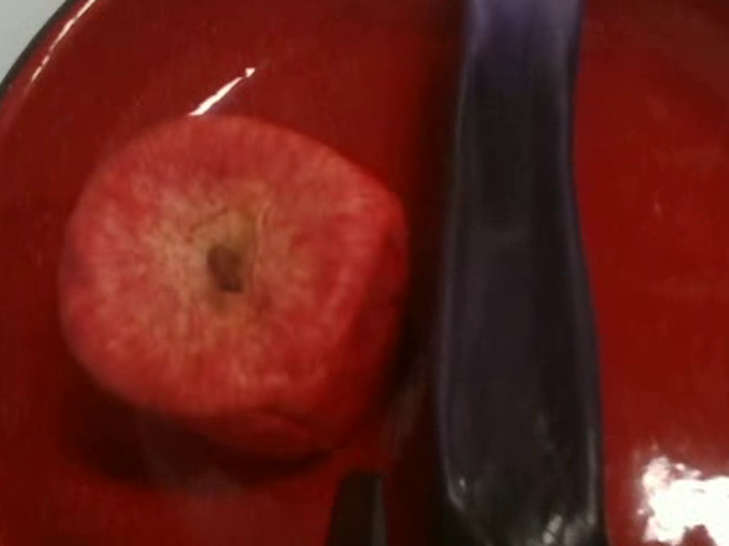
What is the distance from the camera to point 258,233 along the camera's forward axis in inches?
8.77

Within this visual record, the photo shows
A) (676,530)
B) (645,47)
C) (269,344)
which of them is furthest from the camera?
(645,47)

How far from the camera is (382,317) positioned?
231mm

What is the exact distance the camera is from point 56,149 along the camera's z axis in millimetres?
277

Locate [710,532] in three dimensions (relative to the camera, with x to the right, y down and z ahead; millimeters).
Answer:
(80, 60, 248)

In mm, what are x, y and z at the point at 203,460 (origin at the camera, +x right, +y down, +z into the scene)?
(-39, 45, 261)

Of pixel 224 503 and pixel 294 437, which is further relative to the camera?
pixel 224 503

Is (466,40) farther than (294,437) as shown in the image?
Yes

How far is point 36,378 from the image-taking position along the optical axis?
261mm

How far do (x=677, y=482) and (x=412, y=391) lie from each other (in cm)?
6.7

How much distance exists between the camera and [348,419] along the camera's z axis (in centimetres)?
23.8

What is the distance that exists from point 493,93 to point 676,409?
0.088 m

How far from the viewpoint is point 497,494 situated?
8.52 inches

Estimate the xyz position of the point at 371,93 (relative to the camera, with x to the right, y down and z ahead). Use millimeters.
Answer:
(2, -49, 300)

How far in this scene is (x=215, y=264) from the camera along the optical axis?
0.221m

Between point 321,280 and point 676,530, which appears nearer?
point 321,280

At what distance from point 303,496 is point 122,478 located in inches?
1.69

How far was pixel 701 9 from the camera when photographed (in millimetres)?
294

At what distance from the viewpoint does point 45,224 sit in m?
0.273

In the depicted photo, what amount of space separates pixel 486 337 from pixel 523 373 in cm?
1.1

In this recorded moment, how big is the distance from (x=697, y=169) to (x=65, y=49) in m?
0.165

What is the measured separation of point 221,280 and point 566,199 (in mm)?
78

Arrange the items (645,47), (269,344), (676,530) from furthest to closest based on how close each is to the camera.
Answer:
(645,47) → (676,530) → (269,344)
